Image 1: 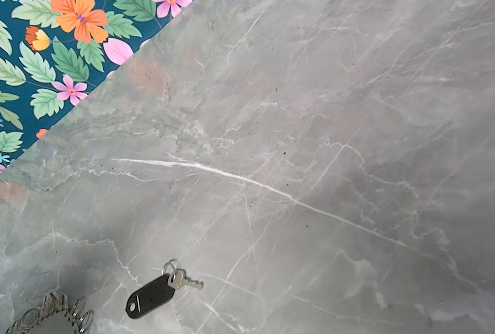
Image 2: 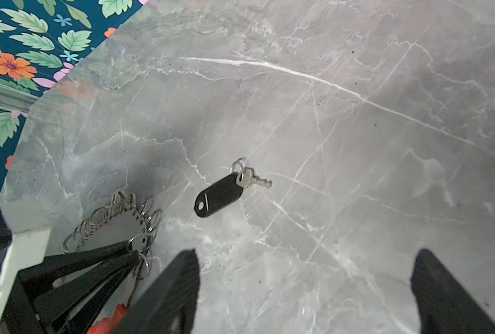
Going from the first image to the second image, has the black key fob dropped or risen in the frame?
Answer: Risen
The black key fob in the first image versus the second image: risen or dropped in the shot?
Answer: Dropped
